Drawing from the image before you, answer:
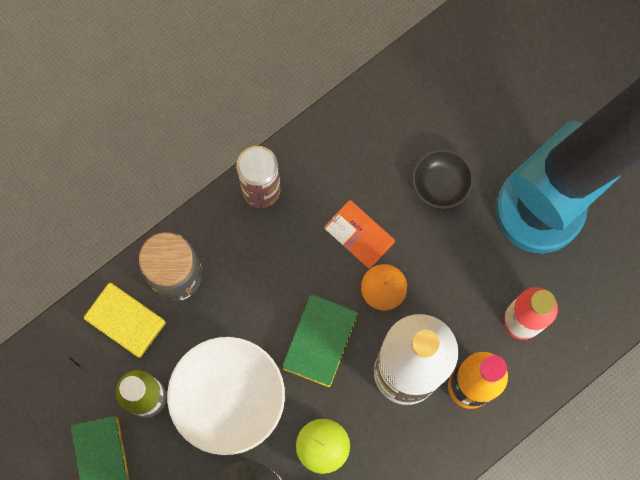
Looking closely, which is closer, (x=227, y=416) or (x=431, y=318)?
(x=431, y=318)

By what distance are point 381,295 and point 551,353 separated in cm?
24.9

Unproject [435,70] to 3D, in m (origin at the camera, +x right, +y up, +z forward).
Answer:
(0.164, 0.241, 1.787)

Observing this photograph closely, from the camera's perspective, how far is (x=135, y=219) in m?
2.501

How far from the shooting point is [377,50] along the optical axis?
257.6cm

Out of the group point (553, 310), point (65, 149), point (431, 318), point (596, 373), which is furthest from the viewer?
point (65, 149)

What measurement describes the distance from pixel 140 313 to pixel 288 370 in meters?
0.213

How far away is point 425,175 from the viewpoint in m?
1.749

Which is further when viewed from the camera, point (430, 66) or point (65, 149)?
point (65, 149)

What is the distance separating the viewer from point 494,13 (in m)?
1.805

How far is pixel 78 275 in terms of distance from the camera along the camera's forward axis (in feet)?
8.129

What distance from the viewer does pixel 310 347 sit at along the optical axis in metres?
1.677

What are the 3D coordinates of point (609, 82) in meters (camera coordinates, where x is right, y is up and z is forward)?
(0.410, 0.223, 1.784)

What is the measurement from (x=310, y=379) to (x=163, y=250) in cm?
26.6

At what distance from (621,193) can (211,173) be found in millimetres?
1002

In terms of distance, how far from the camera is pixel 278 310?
5.627 feet

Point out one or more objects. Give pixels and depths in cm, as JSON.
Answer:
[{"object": "bowl", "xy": [226, 396], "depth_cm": 168.7}, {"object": "sponge", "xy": [125, 320], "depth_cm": 168.5}]

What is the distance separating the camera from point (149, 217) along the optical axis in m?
2.502
